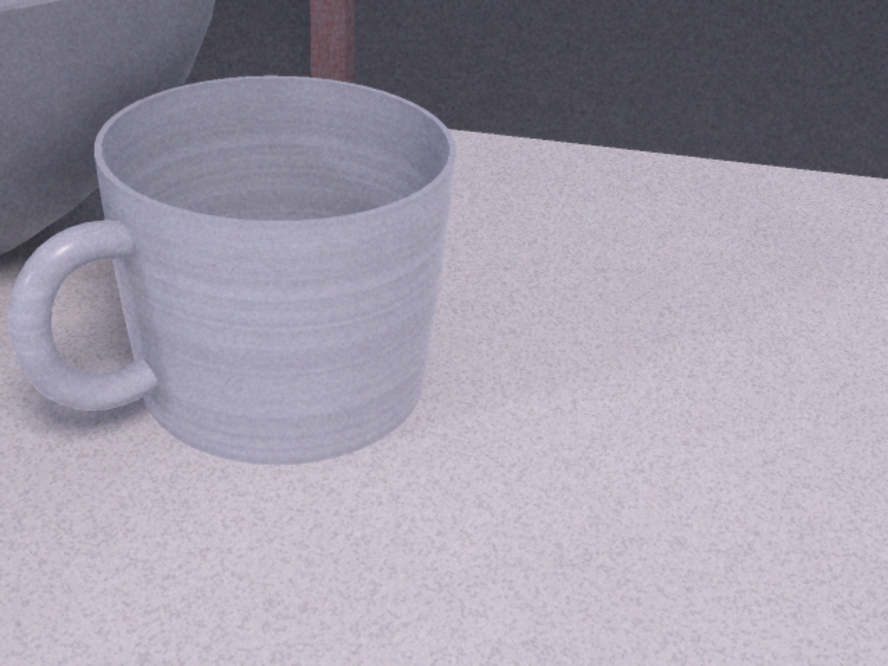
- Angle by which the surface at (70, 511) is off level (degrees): 0
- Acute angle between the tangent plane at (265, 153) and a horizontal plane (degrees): 87
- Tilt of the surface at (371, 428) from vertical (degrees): 5
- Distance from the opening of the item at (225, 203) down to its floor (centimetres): 7.8
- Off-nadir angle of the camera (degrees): 56
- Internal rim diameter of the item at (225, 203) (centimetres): 9.4
